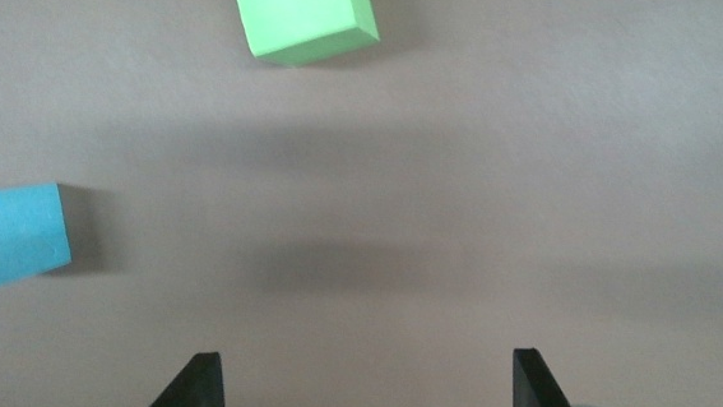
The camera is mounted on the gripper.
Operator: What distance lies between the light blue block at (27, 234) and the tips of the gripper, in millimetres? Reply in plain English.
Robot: The straight-line distance between the gripper tips and the light blue block at (27, 234) is 291mm.
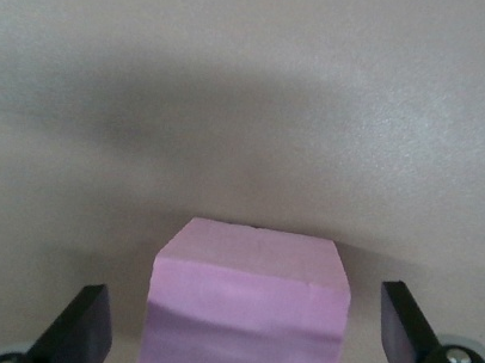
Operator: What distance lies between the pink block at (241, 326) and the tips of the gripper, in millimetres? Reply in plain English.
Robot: The straight-line distance between the gripper tips and the pink block at (241, 326) is 19mm.
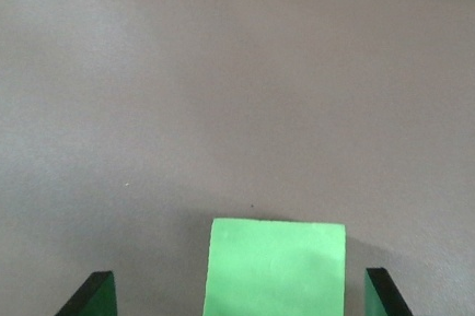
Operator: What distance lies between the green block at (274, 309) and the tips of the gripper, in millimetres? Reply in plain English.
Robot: The straight-line distance between the gripper tips and the green block at (274, 309) is 21mm.
